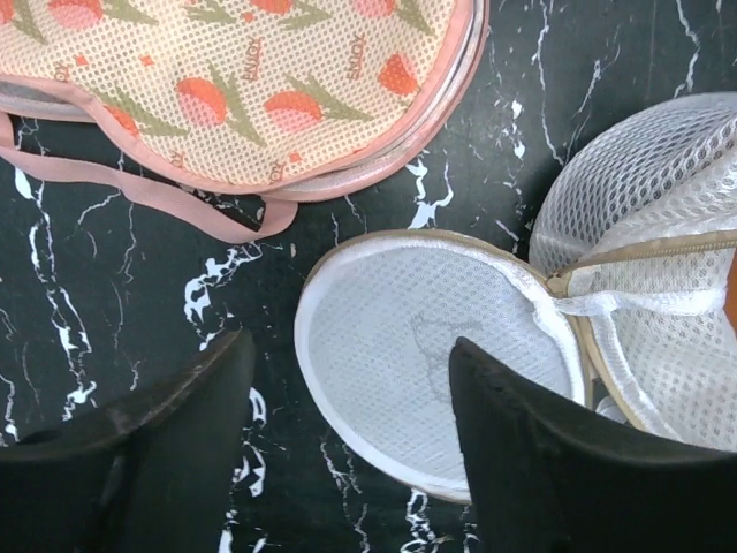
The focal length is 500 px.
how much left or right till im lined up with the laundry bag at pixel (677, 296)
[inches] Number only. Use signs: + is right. 4.8
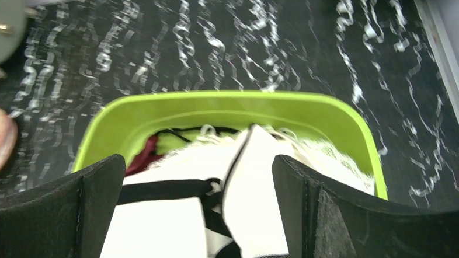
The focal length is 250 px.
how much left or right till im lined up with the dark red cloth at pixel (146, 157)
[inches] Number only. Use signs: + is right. -3.0
